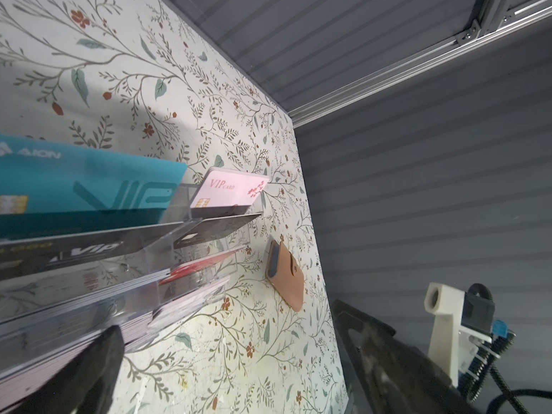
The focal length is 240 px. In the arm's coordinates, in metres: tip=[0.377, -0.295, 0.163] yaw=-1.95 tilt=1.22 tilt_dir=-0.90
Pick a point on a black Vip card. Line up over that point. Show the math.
Black Vip card: at (4, 260)
Going straight down, the gripper lands at: (73, 339)
Gap right in the picture ≈ -0.066 m
Gap up in the picture ≈ 0.025 m
Picture right, in the arm's axes = (cos(yaw), sin(yaw)) = (cos(-1.95), sin(-1.95)) = (-0.370, -0.929)
Picture up, in the arm's axes = (-sin(yaw), cos(yaw)) = (0.929, -0.370)
Move = gap right × picture right + gap up × picture up = -0.066 × (-0.370, -0.929) + 0.025 × (0.929, -0.370) = (0.048, 0.052) m
Target = tip + move = (0.377, -0.295) + (0.048, 0.052) = (0.425, -0.243) m
Length of the move = √(0.048² + 0.052²) = 0.071 m
Lined up to begin with (within 0.02 m)? 0.071 ≥ 0.02, so no
